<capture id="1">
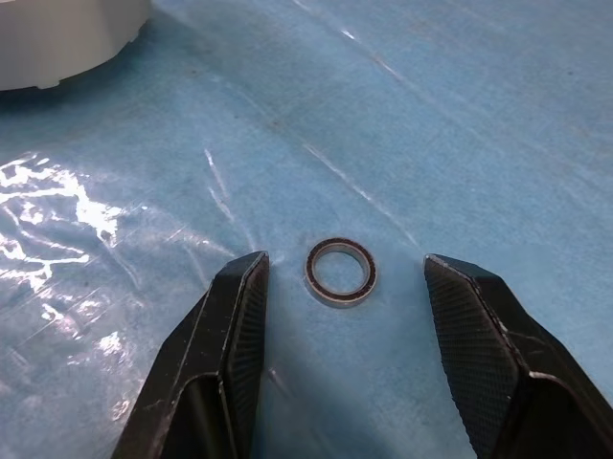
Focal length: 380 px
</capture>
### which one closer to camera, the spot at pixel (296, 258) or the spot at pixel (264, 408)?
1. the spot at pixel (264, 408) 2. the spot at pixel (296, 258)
1

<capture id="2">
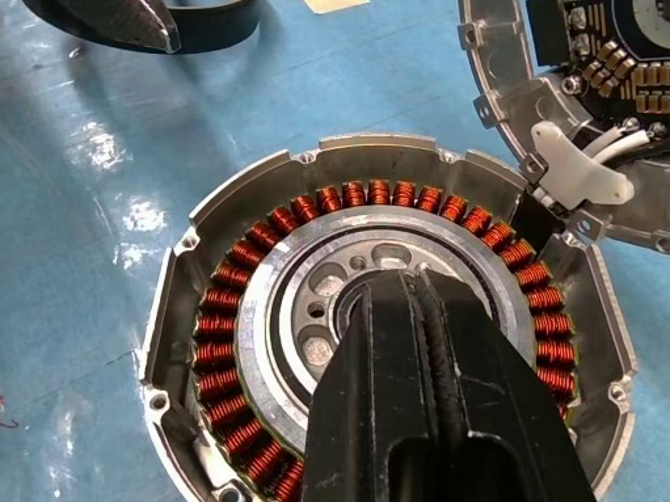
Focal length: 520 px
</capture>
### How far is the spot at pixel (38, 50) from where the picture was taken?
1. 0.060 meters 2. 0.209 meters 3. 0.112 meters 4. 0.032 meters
2

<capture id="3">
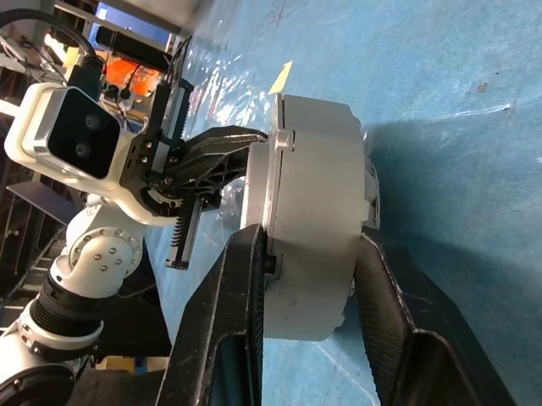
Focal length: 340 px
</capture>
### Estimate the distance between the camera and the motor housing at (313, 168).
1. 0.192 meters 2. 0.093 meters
2

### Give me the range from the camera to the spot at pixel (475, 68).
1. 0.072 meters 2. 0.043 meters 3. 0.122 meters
3

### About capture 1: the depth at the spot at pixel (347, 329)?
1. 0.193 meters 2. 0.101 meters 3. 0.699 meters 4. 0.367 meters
2

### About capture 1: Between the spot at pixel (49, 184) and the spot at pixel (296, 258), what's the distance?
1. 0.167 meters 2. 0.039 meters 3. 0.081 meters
3

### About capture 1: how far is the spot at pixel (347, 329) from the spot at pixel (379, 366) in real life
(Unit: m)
0.012 meters

